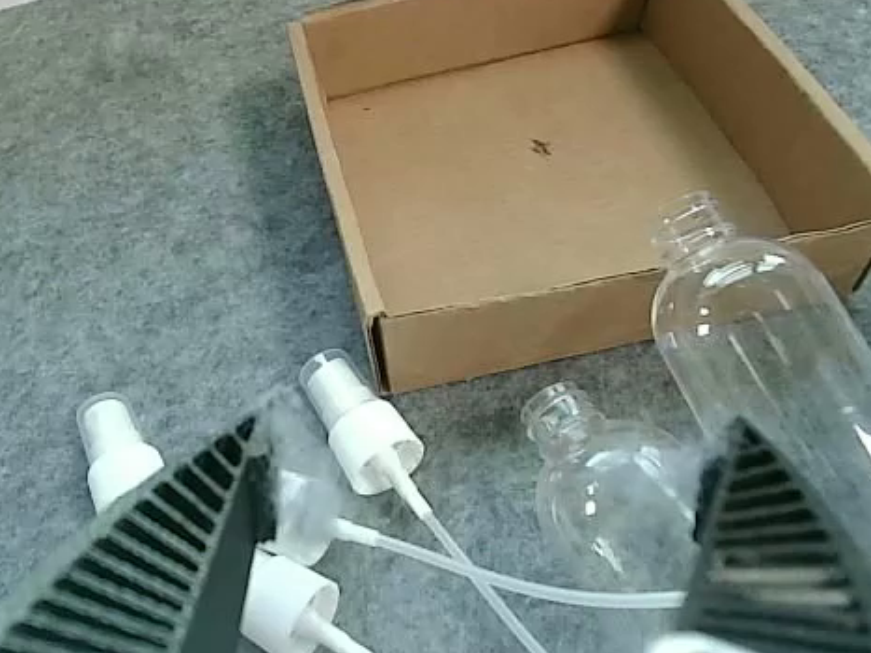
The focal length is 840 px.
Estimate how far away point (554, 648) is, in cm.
20.8
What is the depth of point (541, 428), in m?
0.24
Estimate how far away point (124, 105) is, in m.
0.37
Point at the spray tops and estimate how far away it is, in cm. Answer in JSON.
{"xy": [362, 431], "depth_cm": 23.1}
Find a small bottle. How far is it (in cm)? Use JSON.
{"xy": [605, 480], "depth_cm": 23.3}
